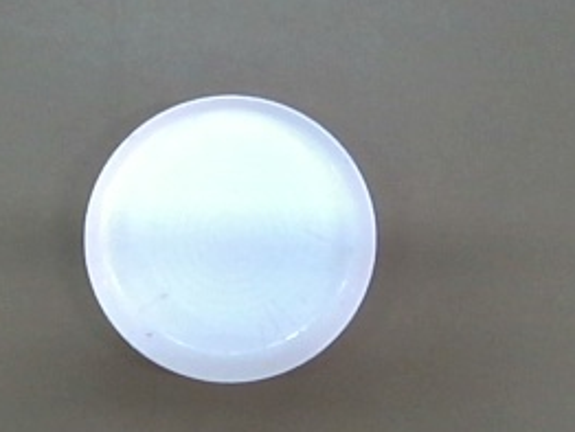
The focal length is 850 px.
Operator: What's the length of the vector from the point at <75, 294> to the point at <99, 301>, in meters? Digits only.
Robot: 0.024
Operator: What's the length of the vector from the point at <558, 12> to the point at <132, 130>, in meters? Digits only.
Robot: 0.279
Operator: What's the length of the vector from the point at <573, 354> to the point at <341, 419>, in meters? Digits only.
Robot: 0.164
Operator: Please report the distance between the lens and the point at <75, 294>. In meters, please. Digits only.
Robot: 0.551
